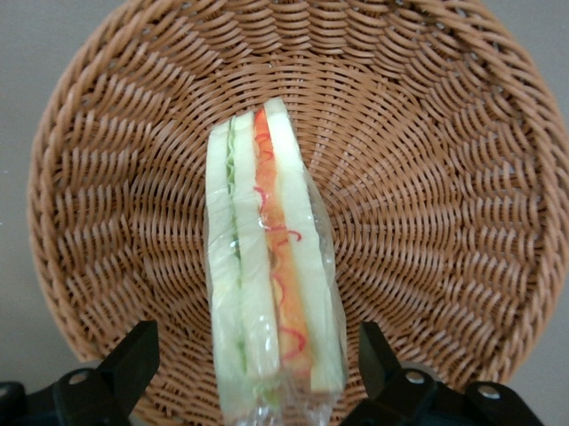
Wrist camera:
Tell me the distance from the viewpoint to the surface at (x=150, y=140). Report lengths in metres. Around 0.218 metres
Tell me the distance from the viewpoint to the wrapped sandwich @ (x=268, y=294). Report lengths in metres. Around 0.129 metres
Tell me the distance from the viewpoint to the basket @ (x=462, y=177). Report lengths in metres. Around 0.214 metres
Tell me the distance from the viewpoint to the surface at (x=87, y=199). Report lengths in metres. Around 0.205 metres
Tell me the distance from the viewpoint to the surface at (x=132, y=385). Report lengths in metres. Around 0.125 metres
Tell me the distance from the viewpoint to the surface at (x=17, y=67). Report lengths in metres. Around 0.221 metres
